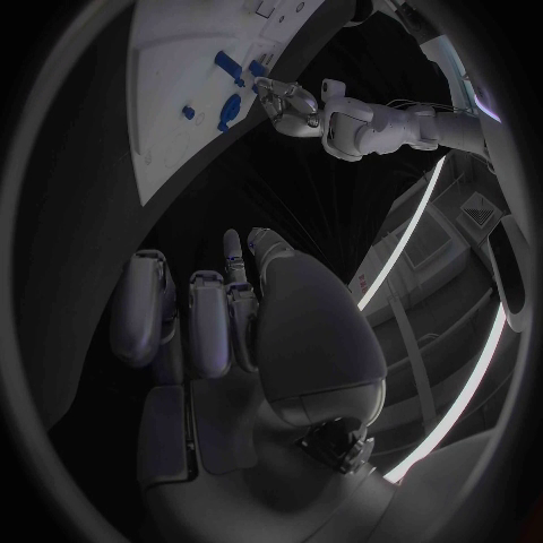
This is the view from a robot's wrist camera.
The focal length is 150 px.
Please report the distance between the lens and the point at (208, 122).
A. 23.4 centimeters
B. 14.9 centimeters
A.
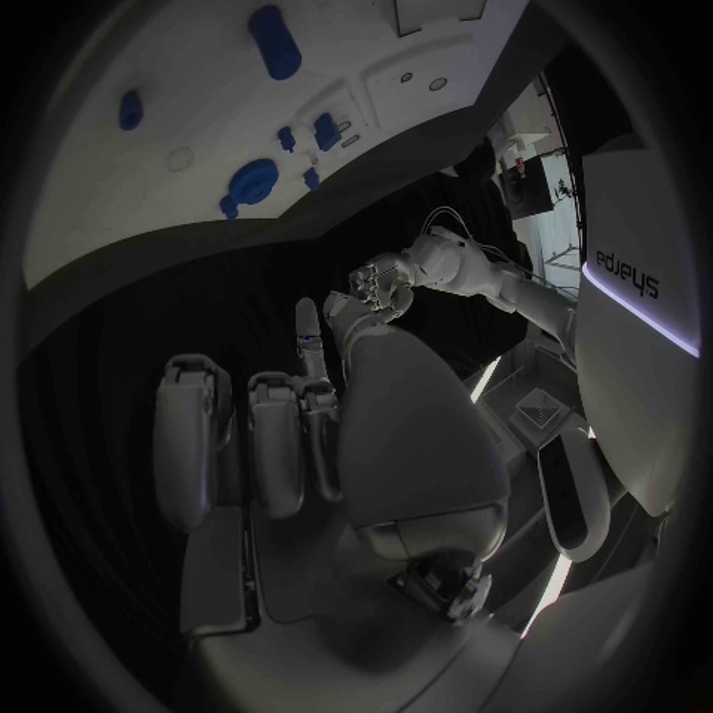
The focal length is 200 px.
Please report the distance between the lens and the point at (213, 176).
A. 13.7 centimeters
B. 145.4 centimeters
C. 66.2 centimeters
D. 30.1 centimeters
A.
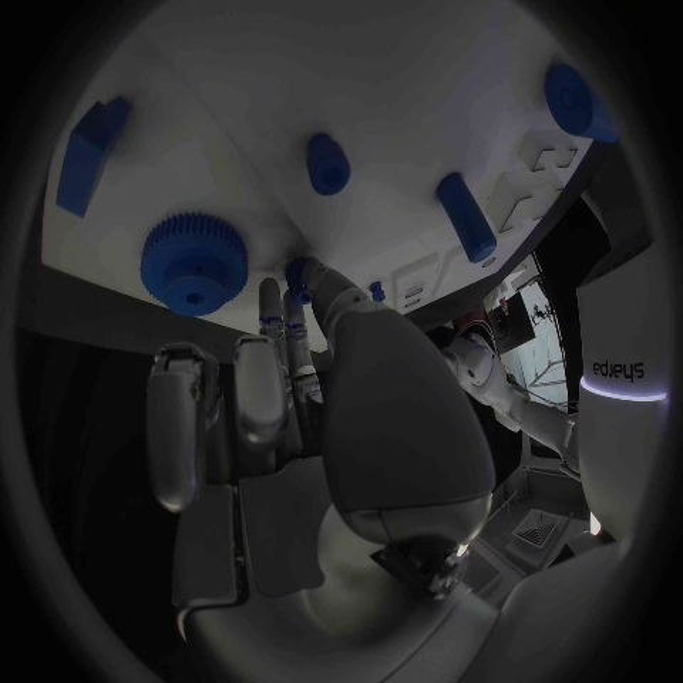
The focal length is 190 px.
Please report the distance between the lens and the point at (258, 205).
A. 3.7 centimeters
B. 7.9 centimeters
B.
